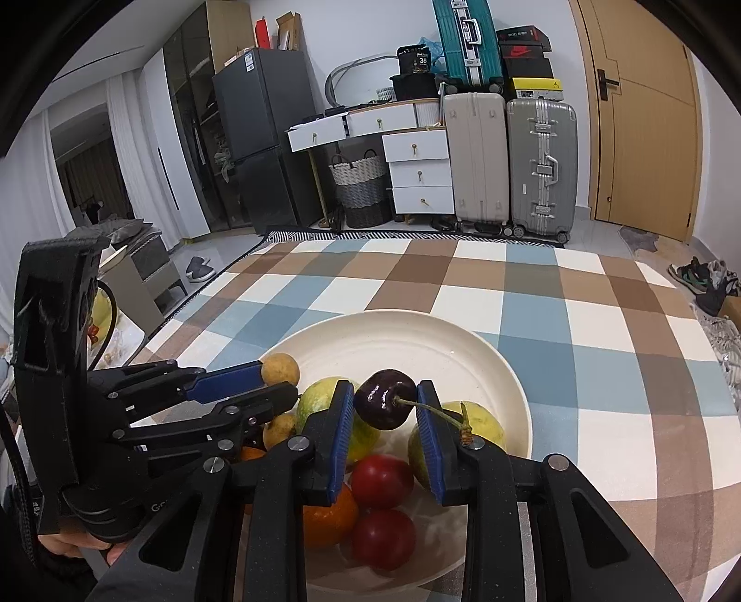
I'd like the distance from the camera to the red tomato at (384,536). Use cm. Format: JSON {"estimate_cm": 10.4}
Estimate the dark cherry at (376,406)'s real width, not how big it looks in the image. Use cm. Format: JSON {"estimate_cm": 2.4}
So how far away from us is the dark cherry at (376,406) in this picture, in cm? Format: JSON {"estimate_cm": 11.4}
please estimate depth for the white plate
Use cm. Format: JSON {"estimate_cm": 23.8}
